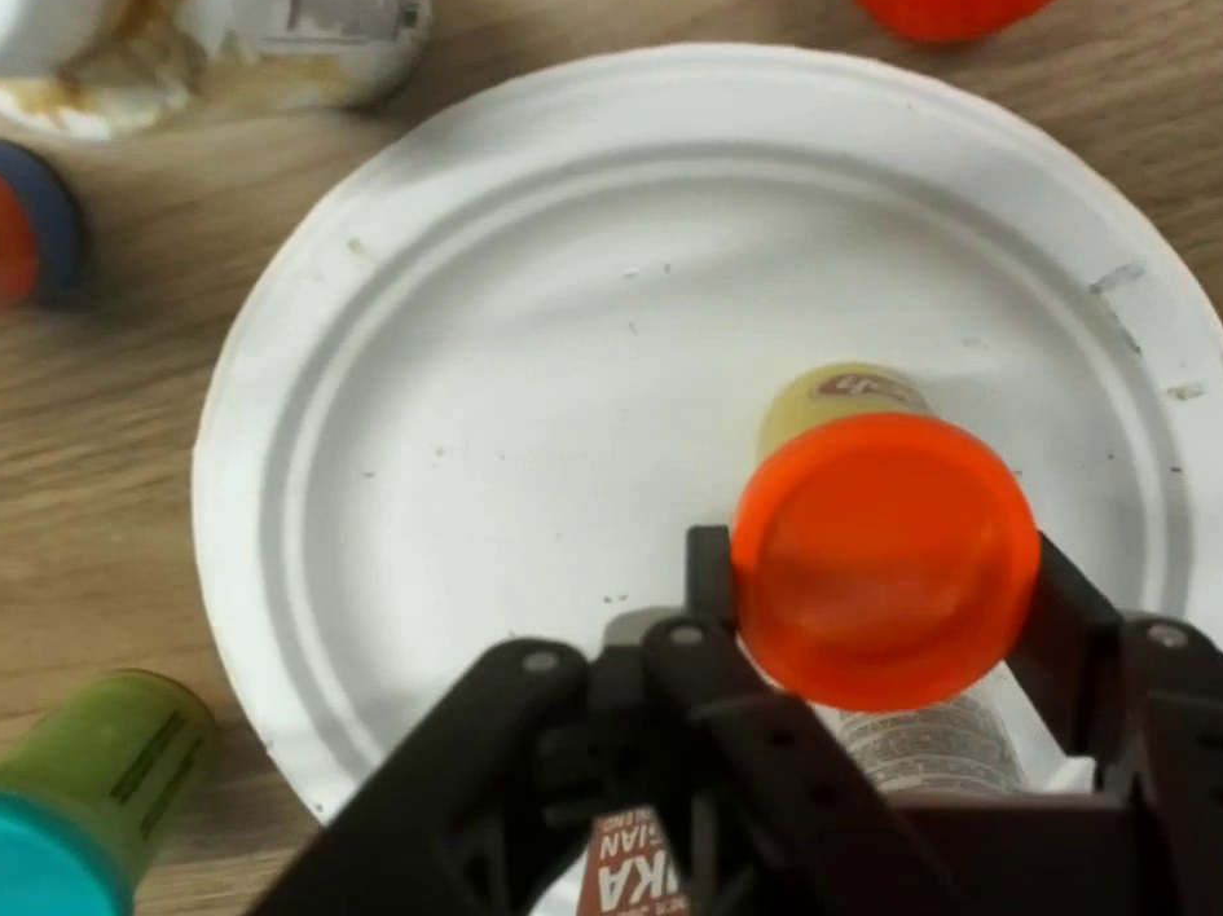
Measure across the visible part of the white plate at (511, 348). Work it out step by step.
True size ≈ 19.9 cm
Edges: (192, 485), (1213, 307)
Apparent size = √((1213 - 192)² + (485 - 307)²) = 1036 px
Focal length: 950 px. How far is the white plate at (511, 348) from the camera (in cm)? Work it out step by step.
Depth = focal length · true size / apparent size = 950 · 19.9 / 1036 = 18.2 cm
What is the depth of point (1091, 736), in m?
0.132
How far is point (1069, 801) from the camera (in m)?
0.097
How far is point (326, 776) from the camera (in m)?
0.222
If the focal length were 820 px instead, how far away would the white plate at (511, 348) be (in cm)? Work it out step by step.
Depth = focal length · true size / apparent size = 820 · 19.9 / 1036 = 15.8 cm
